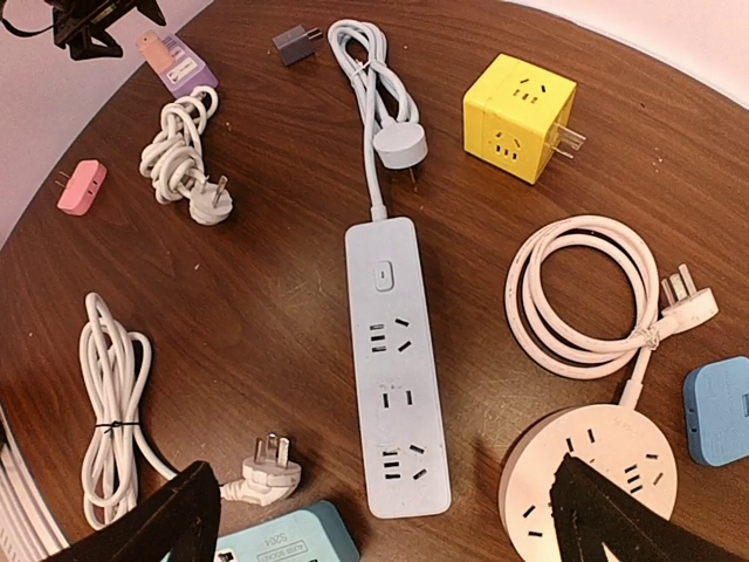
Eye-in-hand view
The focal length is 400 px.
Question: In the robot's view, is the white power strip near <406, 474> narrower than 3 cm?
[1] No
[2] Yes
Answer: [1]

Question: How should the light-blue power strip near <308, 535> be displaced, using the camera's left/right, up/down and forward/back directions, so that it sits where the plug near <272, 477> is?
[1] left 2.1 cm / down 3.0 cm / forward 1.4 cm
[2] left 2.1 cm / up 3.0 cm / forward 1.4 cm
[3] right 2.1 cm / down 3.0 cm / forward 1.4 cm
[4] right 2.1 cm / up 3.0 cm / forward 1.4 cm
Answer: [2]

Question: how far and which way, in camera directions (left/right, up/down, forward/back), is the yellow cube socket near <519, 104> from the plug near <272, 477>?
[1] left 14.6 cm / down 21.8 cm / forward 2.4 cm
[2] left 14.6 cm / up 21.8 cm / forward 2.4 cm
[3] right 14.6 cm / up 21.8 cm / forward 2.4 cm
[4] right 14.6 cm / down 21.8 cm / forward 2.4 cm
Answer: [3]

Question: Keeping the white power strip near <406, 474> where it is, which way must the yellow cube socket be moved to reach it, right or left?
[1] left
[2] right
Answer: [1]

